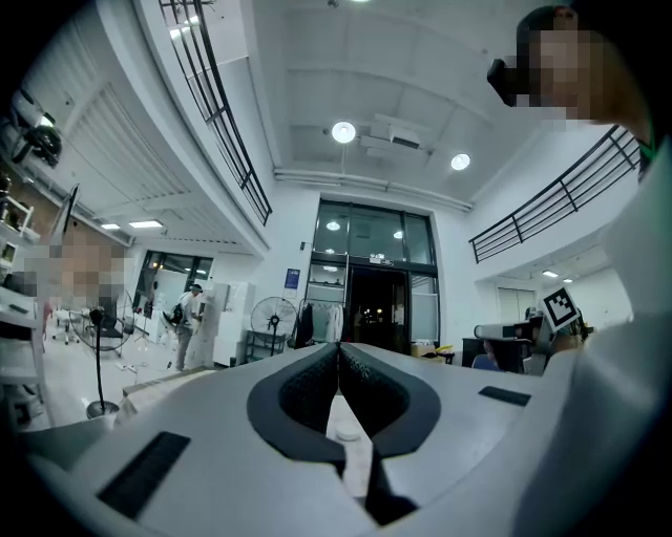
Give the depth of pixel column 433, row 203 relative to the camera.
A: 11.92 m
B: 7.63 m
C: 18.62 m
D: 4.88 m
D

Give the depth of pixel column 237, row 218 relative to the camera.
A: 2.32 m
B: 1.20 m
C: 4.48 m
A

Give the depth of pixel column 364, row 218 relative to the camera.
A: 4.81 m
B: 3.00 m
A

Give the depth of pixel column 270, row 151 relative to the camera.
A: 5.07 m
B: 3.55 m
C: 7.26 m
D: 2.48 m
B

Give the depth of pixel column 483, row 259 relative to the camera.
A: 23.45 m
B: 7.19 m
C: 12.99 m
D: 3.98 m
D

